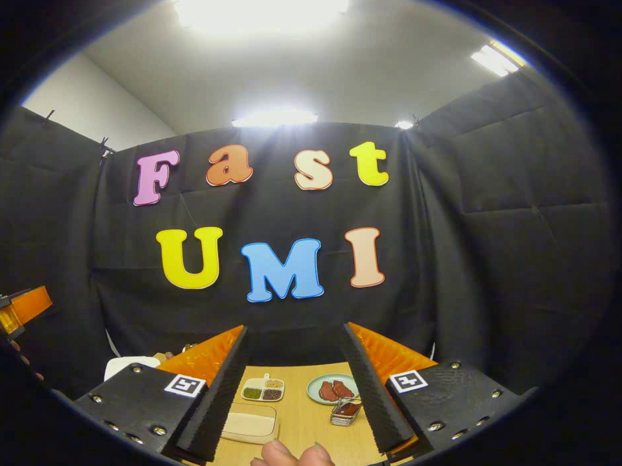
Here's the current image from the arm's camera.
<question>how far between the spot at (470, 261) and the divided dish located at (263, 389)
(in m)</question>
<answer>0.971 m</answer>
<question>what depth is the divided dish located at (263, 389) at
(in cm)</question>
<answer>56.0 cm</answer>
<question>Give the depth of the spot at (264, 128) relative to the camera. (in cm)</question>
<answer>96.8 cm</answer>
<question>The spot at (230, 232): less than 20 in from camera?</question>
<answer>no</answer>
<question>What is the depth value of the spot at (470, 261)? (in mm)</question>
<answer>679 mm</answer>
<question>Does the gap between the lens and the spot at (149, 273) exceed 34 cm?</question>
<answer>yes</answer>
